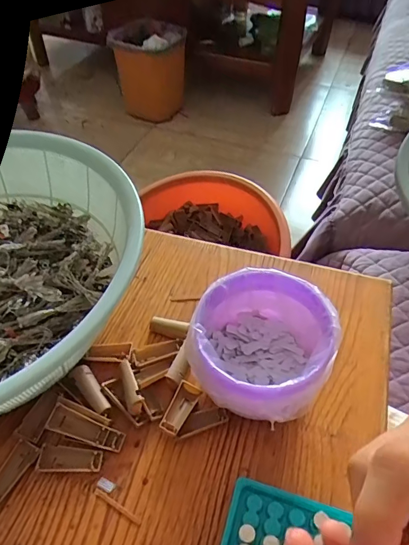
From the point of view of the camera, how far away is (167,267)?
48.2 centimetres

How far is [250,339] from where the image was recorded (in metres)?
0.386

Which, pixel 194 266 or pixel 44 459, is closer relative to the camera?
pixel 44 459

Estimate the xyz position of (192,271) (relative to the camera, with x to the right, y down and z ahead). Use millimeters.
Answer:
(-14, -1, 478)

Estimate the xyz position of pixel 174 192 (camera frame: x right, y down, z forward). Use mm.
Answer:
(-63, -168, 898)

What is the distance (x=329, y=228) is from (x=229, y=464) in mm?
476

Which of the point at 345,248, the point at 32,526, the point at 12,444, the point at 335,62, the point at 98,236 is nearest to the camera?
the point at 32,526

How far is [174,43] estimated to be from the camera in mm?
1452

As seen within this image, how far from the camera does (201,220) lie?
0.848 m

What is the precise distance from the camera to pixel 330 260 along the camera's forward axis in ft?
2.283

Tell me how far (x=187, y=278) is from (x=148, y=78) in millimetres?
1188

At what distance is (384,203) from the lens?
70.0cm

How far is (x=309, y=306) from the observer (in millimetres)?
355

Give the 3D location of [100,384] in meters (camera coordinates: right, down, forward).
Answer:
(-0.093, 0.101, 0.382)

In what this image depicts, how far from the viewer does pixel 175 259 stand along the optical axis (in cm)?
49.0

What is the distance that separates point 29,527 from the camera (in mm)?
319

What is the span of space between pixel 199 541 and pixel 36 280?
0.816ft

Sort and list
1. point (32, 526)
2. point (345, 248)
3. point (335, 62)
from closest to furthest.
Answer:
point (32, 526)
point (345, 248)
point (335, 62)

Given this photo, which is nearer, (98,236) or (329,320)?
(329,320)

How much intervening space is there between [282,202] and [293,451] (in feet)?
4.136

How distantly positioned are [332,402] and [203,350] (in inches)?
5.53

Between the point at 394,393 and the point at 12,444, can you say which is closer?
the point at 12,444

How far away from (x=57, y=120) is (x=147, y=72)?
0.434m
